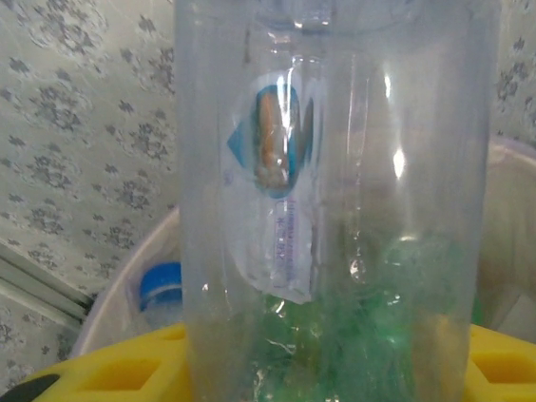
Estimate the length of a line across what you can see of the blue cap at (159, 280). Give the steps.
Actual span ≈ 2.2 cm
Endpoints: (158, 264), (161, 303)
Span in pixels = √((161 - 158)² + (303 - 264)²) = 39 px
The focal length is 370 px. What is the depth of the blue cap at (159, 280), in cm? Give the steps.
Distance from the camera = focal length · actual span / span in pixels = 370 · 2.2 / 39 = 20.9 cm
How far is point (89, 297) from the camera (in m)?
0.579
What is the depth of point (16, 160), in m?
0.381
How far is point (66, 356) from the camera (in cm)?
53.0
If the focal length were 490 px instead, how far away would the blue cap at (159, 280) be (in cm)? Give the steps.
Distance from the camera = focal length · actual span / span in pixels = 490 · 2.2 / 39 = 27.6 cm
